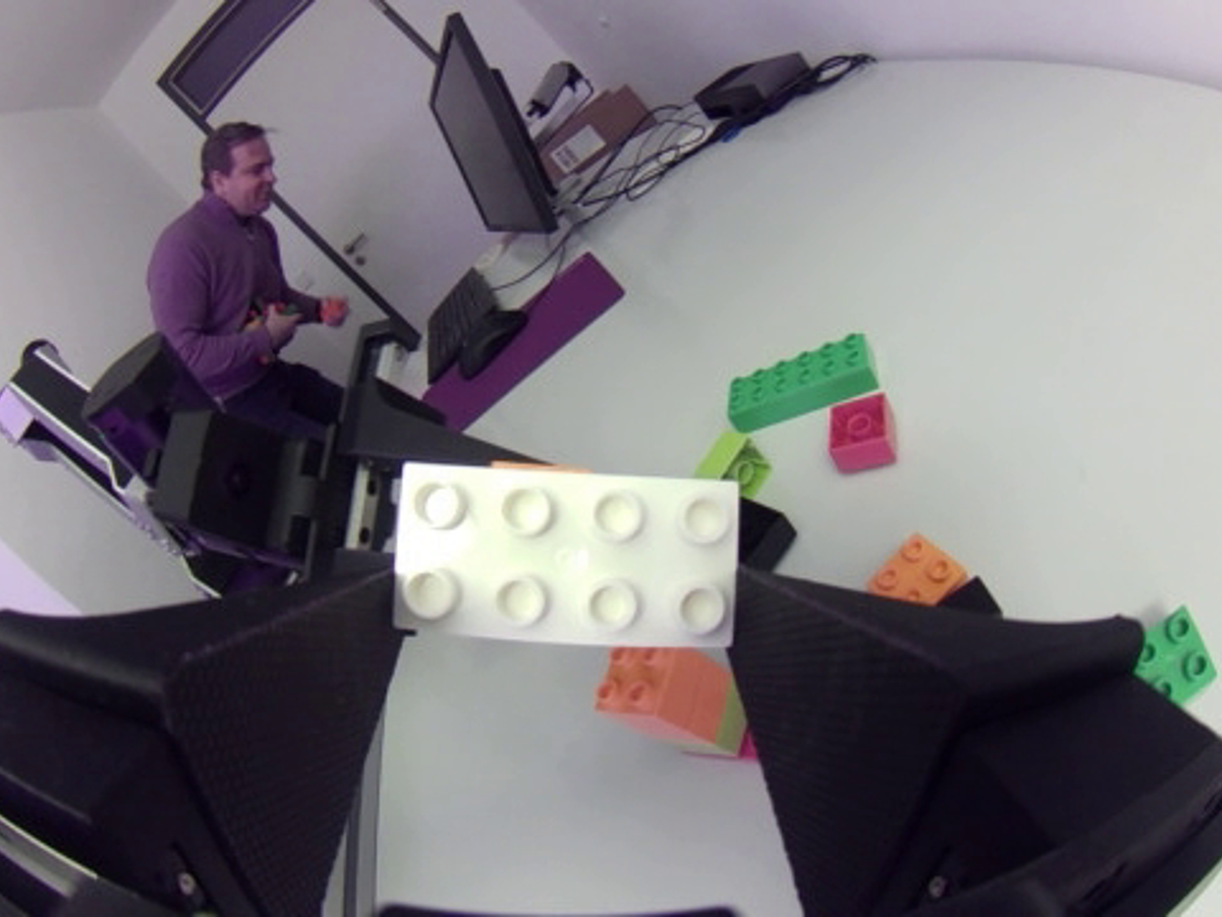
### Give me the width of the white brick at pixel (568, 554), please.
About 3.5 centimetres

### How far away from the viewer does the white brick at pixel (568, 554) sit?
About 11.3 centimetres

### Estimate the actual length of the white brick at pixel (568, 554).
About 7.0 centimetres

